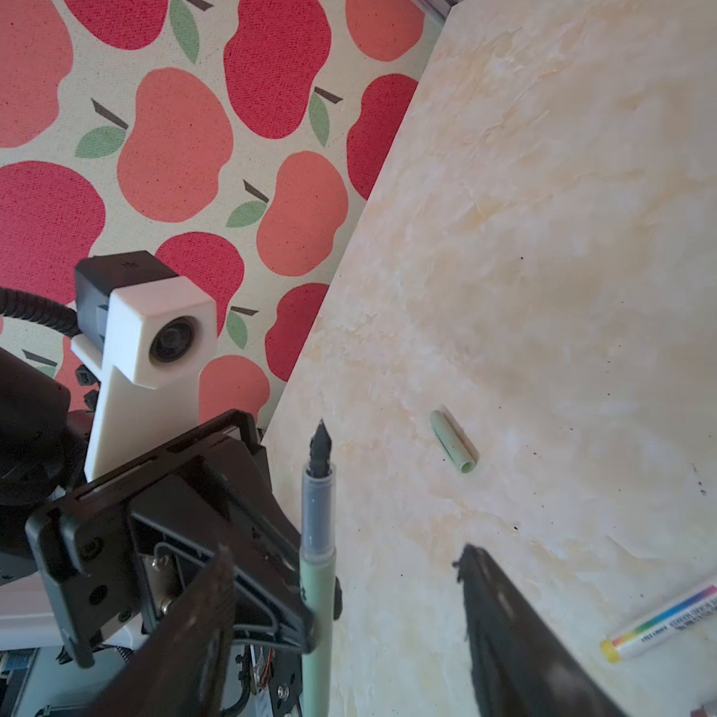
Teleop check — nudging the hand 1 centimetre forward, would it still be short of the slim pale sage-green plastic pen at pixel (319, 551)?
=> yes
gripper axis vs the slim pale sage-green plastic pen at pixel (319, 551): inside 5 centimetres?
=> yes
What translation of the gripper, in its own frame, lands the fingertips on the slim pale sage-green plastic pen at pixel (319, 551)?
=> 0.7 centimetres left, then 2.1 centimetres down, then 2.1 centimetres forward
